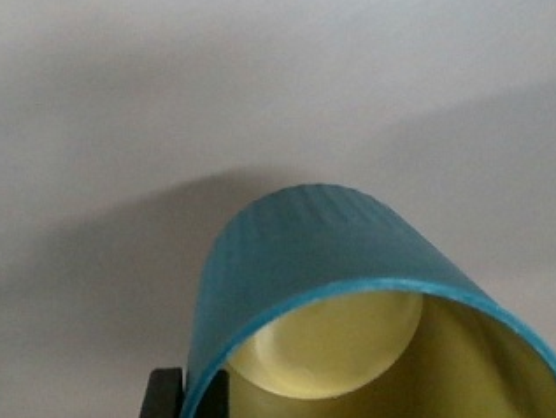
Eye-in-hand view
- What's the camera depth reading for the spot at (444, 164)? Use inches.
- 11.5 inches
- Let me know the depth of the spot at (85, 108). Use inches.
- 10.9 inches
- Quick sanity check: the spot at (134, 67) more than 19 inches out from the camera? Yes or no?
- no
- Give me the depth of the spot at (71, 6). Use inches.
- 10.5 inches
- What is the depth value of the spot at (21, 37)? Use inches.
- 10.6 inches
